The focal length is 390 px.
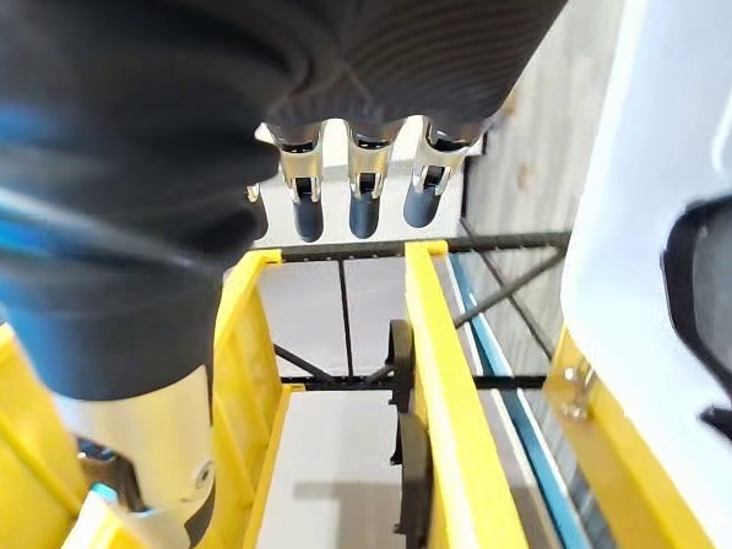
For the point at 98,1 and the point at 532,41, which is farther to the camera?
the point at 532,41

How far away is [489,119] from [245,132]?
0.064 meters

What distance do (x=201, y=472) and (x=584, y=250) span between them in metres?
0.361

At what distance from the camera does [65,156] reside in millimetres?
45

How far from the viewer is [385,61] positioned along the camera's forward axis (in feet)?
0.234

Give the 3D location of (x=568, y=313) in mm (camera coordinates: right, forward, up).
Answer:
(181, 359, -35)

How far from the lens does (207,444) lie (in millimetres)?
80

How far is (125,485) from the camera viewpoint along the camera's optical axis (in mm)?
69

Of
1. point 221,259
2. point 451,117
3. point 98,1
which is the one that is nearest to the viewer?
point 98,1

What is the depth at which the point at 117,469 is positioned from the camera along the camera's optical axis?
67mm

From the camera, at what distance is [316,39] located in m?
0.060

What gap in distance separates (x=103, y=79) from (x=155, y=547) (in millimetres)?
91

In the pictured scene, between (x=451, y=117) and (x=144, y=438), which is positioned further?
(x=451, y=117)

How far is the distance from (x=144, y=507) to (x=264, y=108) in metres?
0.079

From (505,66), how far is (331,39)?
1.42 inches

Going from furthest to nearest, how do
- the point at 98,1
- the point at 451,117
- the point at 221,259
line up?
1. the point at 451,117
2. the point at 221,259
3. the point at 98,1

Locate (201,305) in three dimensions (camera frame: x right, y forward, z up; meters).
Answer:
(-0.028, 0.065, -0.005)

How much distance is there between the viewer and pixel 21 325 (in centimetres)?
5.4

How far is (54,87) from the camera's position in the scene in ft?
0.135

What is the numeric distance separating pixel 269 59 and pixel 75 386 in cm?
5.9

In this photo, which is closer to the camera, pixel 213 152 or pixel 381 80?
pixel 213 152

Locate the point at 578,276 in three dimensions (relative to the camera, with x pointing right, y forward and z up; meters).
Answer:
(0.189, 0.360, -0.002)

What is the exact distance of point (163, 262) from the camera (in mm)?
56
